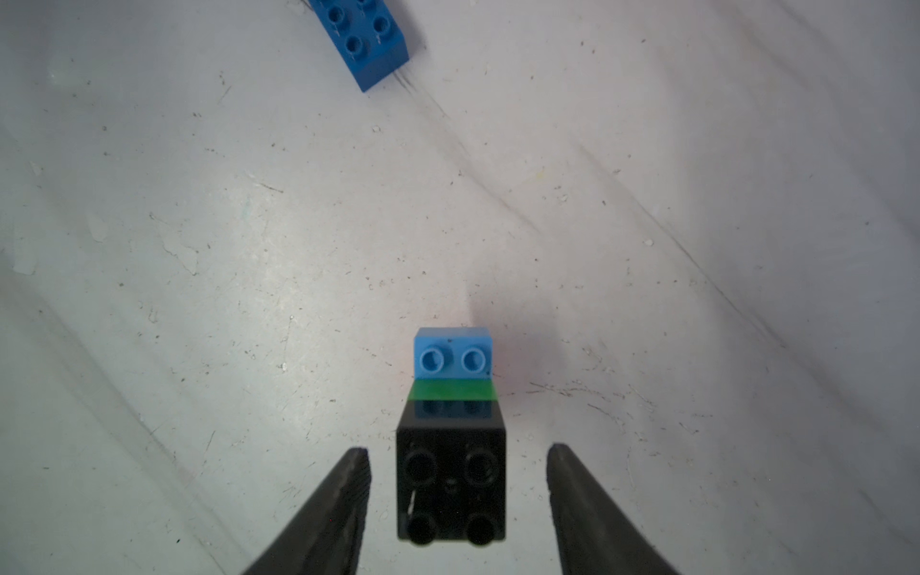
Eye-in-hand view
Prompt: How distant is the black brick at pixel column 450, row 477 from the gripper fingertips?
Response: Roughly 0.003 m

